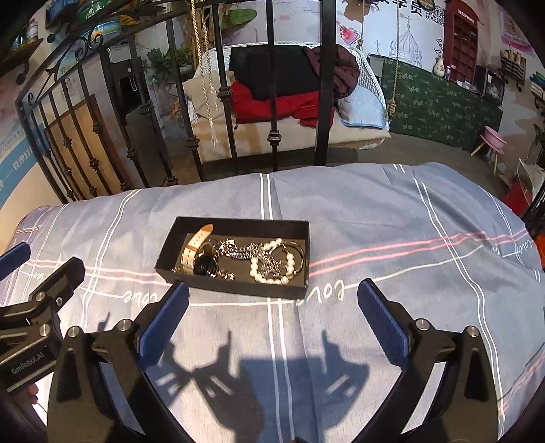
Is the bed at pixel column 391, row 238 further away from the camera than the point at column 419, row 156? No.
Is the point at column 157, row 204 further away from the camera than the point at column 368, row 131? No.
Is the point at column 259, row 254 further away from the camera than the point at column 151, row 221? No.
Judging from the image, how far is the bed at pixel column 391, row 238 from the point at column 288, row 235 in millimeters? Roughly is fine. Around 158mm.
the depth at the point at column 333, row 57 in millimeters? Roughly is fine. Around 328mm.
Depth to the point at column 288, row 235, please. Measure in millimeters. Roughly is fine. Around 295mm.
